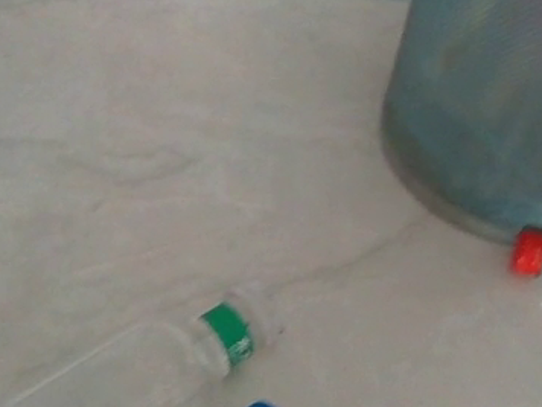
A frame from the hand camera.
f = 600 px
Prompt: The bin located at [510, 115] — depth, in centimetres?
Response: Estimated at 36.1 centimetres.

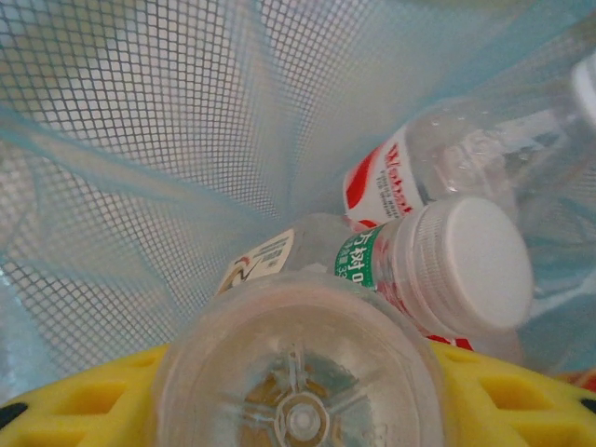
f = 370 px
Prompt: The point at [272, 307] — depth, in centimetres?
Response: Estimated at 7.0 centimetres.

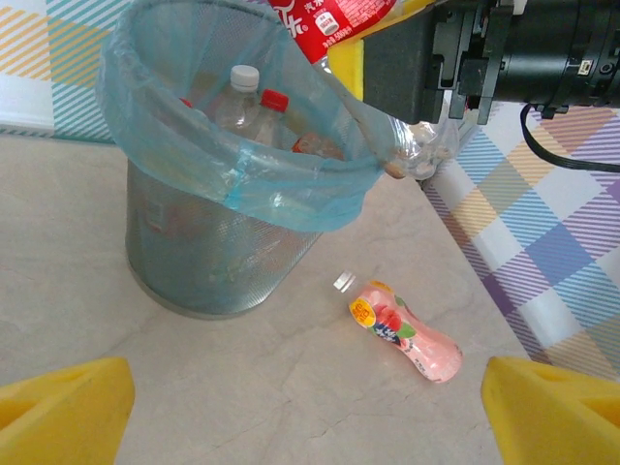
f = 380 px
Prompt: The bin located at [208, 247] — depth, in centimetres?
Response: Estimated at 35.6 centimetres.

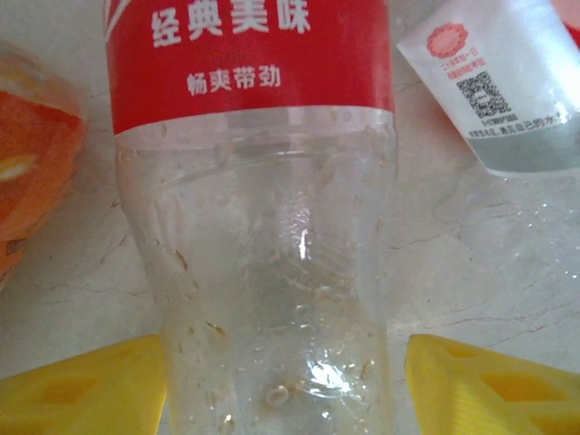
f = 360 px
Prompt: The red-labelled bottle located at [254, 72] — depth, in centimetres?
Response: Estimated at 6.1 centimetres.

